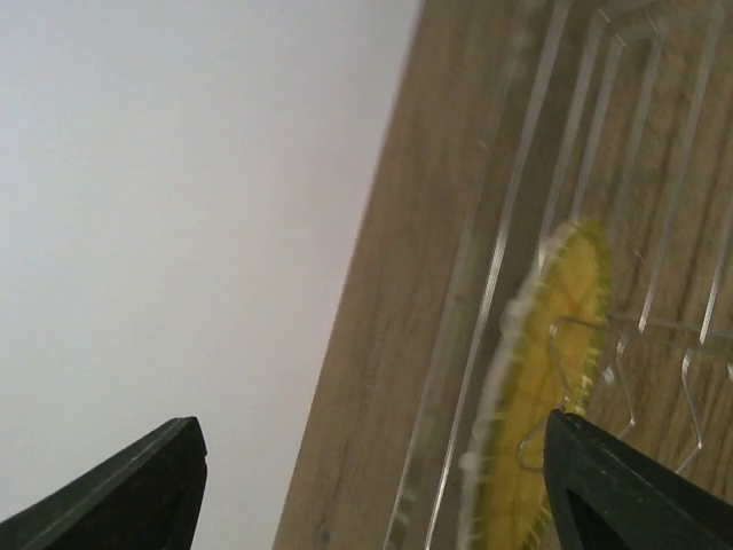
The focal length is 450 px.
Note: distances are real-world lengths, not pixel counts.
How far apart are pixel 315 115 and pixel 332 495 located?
1.371 feet

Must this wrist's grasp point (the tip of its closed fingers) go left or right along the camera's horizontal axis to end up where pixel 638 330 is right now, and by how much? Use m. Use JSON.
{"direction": "right", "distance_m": 0.169}

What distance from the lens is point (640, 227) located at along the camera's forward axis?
11.64 inches

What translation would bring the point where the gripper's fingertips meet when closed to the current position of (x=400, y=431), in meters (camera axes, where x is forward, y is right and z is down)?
(0.329, 0.027, 0.110)

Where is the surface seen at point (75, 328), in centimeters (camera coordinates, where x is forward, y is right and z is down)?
(39.2, -26.1, 4.3)

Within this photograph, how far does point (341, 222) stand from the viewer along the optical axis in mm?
544

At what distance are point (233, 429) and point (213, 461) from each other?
3.8cm

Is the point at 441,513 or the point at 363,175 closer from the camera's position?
the point at 441,513

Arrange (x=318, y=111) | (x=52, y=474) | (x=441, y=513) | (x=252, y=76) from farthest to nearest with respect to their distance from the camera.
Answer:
(x=318, y=111)
(x=252, y=76)
(x=52, y=474)
(x=441, y=513)

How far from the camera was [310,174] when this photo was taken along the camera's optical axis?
51.1 cm

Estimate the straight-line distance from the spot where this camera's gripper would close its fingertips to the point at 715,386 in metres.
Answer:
0.244

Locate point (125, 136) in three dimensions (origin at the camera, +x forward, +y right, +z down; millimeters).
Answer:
(397, -219, -127)

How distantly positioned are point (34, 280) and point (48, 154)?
10.5cm

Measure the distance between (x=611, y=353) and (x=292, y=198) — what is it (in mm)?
351

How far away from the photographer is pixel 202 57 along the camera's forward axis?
16.78 inches

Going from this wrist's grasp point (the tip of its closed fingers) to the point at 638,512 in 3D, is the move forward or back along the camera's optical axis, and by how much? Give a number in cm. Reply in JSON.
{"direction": "back", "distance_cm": 3.3}

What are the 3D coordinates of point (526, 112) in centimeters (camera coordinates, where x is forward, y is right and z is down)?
(39.4, 13.7, -14.7)

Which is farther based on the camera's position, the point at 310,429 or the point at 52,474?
the point at 310,429

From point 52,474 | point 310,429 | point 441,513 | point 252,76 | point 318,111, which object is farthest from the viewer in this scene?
point 310,429

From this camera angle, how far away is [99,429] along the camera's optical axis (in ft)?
1.354

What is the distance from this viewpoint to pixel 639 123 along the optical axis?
0.313m

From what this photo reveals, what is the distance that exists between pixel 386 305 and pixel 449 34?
31.6cm

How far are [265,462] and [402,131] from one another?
423mm

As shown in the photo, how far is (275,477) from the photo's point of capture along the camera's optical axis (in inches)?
21.01

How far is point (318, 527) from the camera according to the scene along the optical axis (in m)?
0.484

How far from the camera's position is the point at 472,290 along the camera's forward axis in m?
0.396

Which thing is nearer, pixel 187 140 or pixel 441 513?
pixel 441 513
